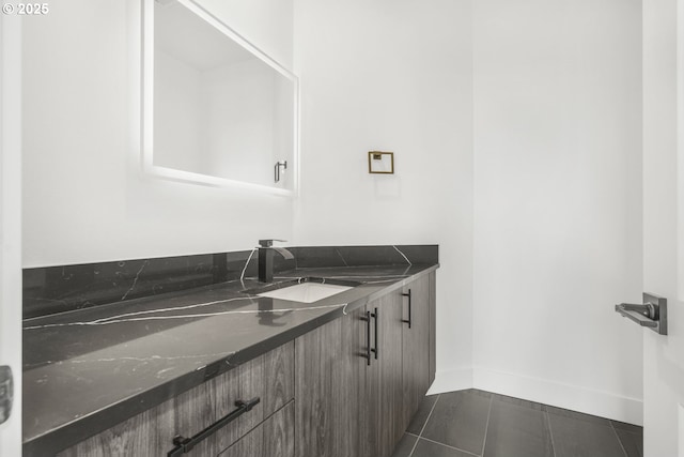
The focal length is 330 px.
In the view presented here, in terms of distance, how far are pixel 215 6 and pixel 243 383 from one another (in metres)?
1.55

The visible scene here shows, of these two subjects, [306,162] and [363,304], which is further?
[306,162]

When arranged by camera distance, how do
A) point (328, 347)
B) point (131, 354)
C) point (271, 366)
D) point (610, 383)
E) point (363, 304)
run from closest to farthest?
point (131, 354) < point (271, 366) < point (328, 347) < point (363, 304) < point (610, 383)

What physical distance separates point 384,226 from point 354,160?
0.47m

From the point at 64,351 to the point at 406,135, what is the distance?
2.02 metres

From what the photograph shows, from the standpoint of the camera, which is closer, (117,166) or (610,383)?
(117,166)

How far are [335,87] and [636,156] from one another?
70.1 inches

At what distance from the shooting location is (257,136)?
66.9 inches

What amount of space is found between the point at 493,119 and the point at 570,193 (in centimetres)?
67

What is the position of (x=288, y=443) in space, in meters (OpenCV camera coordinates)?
(-0.13, 0.53, 0.82)

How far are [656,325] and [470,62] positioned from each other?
212cm

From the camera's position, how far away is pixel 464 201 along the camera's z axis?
228 centimetres

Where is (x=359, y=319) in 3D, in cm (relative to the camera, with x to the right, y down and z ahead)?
(6, 32, 118)

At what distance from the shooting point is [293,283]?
1.54 meters

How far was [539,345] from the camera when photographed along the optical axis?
2125 millimetres

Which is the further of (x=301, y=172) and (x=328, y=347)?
(x=301, y=172)

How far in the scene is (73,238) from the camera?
0.98m

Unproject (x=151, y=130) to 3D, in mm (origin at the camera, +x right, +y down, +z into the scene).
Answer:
(-667, -344, 1168)

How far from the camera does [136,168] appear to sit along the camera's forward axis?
1.15 m

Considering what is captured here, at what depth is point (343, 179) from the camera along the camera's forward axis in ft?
6.98

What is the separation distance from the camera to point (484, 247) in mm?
2270

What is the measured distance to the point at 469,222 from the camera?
229cm

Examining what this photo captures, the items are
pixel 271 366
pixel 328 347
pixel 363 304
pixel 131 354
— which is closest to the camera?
pixel 131 354
